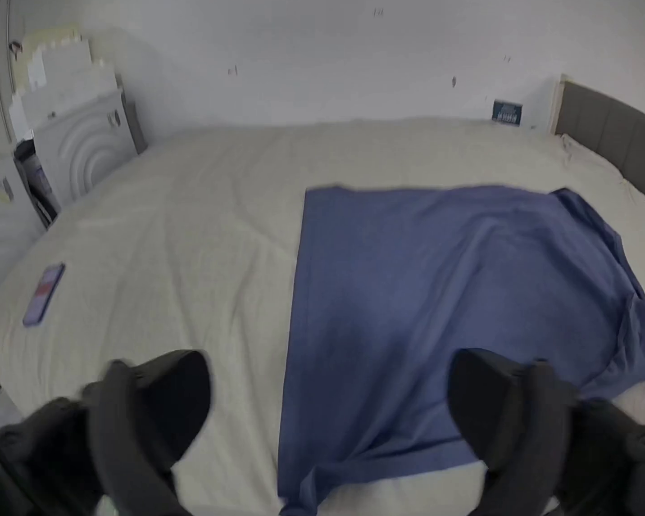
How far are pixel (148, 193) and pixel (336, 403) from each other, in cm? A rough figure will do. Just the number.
66
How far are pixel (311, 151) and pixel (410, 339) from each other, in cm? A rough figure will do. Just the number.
58
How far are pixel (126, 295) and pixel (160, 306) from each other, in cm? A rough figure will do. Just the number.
8
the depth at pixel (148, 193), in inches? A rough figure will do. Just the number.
22
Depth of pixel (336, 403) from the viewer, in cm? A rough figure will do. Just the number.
22
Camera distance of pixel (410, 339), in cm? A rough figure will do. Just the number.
26
